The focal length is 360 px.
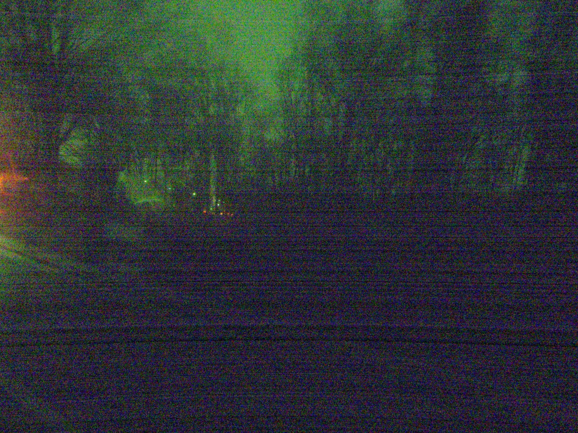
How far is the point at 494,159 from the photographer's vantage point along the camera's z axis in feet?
27.3

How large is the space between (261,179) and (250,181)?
27cm

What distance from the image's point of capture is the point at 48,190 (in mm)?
14584

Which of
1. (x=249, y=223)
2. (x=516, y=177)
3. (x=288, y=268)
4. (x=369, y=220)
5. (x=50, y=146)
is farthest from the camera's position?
(x=50, y=146)

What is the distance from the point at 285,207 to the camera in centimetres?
754

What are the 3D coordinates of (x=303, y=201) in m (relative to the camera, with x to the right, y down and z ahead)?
(0.29, -0.29, 7.21)

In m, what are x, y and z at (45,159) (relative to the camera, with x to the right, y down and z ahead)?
(-10.06, -2.26, 14.52)

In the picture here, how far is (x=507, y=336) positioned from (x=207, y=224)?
12.2 metres

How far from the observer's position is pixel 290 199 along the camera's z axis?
23.1 ft

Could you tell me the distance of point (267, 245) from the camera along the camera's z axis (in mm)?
6981

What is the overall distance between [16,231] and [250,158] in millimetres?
11594

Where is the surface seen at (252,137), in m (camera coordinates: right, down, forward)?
(-0.95, -1.96, 9.23)

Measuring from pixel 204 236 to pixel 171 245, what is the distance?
1818 millimetres

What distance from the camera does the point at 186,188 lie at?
9220 mm

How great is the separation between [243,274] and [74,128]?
40.3 feet

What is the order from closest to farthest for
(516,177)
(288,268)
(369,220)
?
(369,220) < (288,268) < (516,177)

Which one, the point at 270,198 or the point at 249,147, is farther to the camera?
the point at 249,147

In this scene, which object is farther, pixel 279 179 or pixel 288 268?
pixel 279 179

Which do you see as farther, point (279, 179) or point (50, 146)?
point (50, 146)

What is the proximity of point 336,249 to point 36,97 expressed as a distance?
1319 centimetres

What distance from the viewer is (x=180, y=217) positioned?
28.8ft

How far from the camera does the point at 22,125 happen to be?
74.9 feet

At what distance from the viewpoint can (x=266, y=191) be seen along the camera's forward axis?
25.5ft
